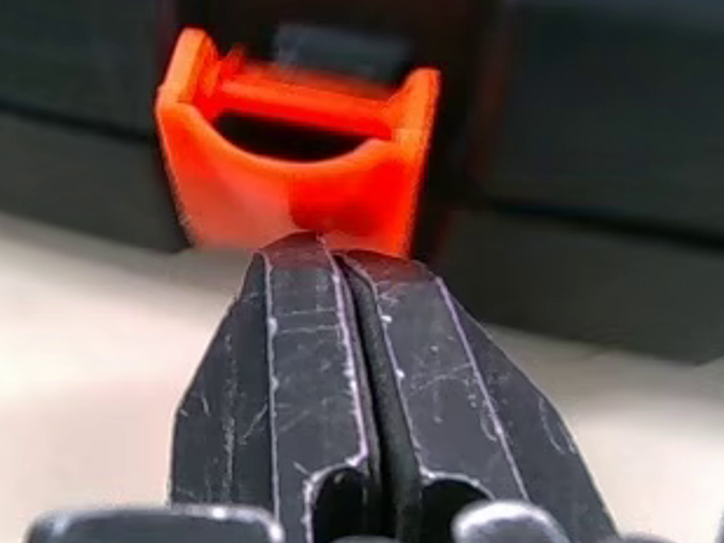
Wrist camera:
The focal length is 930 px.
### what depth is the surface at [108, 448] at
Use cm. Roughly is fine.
Roughly 12 centimeters from the viewpoint.

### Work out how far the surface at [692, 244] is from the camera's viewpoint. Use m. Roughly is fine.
That's 0.11 meters.

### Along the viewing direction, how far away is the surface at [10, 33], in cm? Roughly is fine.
The surface at [10, 33] sits about 11 centimeters away.

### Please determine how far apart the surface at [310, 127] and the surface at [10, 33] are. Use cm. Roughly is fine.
It comes to 4 centimeters.

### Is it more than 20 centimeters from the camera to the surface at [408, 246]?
nope

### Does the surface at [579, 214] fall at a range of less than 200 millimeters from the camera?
yep

